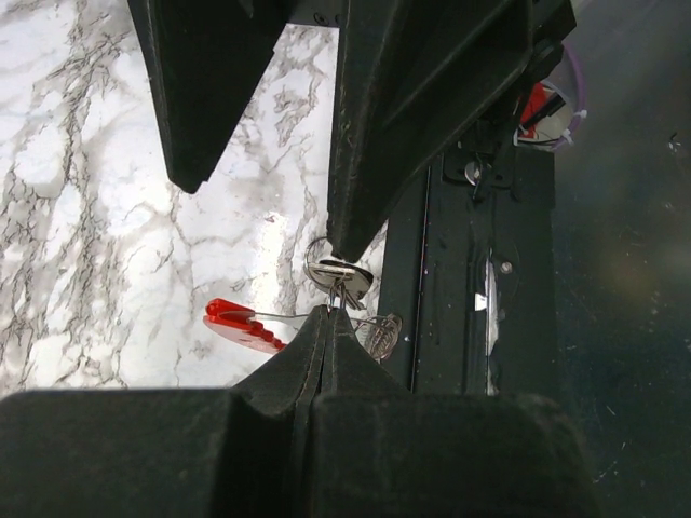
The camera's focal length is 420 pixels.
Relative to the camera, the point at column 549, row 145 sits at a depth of 439mm.
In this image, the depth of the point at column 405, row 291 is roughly 381mm.
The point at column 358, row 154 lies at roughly 99mm from the camera.
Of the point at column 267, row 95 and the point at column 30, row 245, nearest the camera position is the point at column 30, row 245.
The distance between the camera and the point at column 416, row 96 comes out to 105mm.
